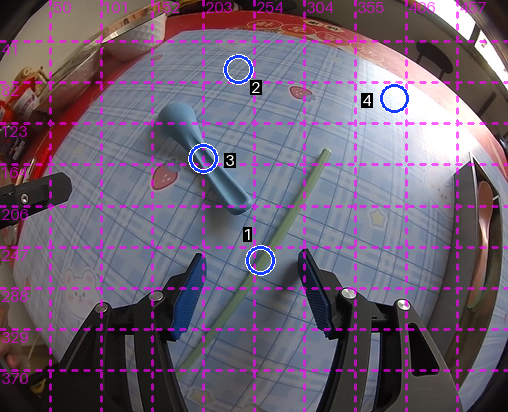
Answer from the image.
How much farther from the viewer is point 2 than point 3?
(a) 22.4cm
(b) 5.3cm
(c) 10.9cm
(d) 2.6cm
(b) 5.3cm
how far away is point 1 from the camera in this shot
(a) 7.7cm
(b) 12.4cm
(b) 12.4cm
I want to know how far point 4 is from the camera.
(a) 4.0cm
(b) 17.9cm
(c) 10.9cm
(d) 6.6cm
(b) 17.9cm
